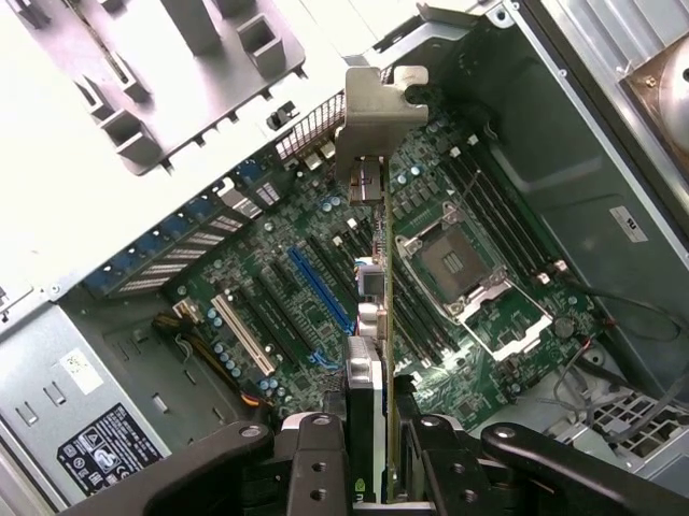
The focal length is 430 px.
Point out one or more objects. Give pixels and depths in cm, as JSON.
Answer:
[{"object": "socket", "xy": [458, 254], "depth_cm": 40.1}, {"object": "gpu", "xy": [366, 387], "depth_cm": 13.2}, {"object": "motherboard", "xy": [291, 269], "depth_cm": 39.7}]

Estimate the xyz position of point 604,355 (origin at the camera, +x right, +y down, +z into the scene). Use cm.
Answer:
(26.3, 9.3, 42.3)

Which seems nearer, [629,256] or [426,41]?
[426,41]

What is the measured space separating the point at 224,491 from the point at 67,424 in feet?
0.691

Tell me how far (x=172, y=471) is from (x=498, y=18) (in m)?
0.288

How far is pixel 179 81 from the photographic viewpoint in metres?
0.410

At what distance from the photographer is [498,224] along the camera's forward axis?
403 mm

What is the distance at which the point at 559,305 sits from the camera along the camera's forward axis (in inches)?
16.01

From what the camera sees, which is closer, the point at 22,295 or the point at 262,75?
the point at 22,295

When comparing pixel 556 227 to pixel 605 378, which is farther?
pixel 605 378

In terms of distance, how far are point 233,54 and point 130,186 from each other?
164mm

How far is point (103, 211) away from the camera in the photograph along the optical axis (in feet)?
1.346

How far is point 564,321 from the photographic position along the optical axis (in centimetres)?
40.5

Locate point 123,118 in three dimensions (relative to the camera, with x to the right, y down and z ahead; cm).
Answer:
(-19.5, -12.8, 37.2)

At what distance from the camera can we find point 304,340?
0.396m

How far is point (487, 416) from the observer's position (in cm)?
40.6

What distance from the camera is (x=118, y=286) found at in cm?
29.0
